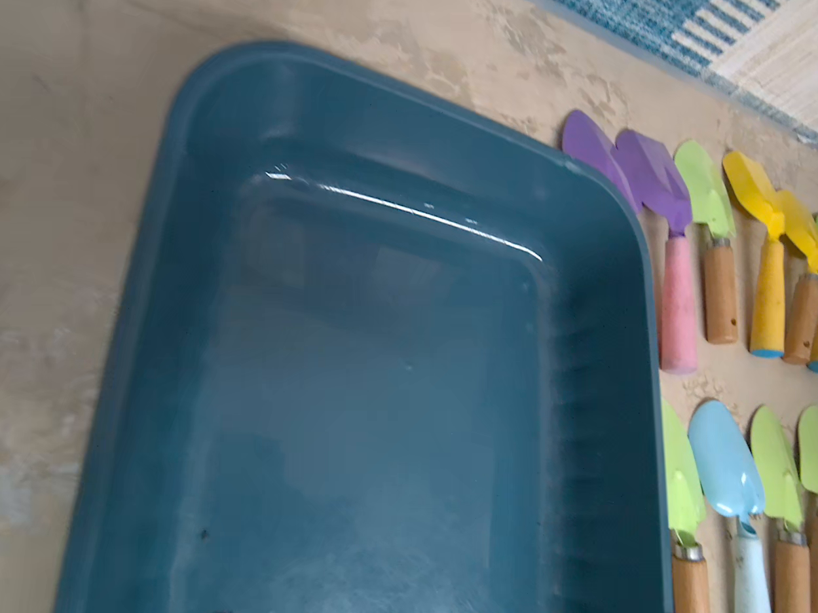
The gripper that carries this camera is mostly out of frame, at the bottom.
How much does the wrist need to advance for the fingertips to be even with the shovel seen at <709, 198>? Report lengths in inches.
Around 14.0 inches forward.

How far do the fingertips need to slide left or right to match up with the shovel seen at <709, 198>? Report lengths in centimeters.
It's 23.7 centimeters right.

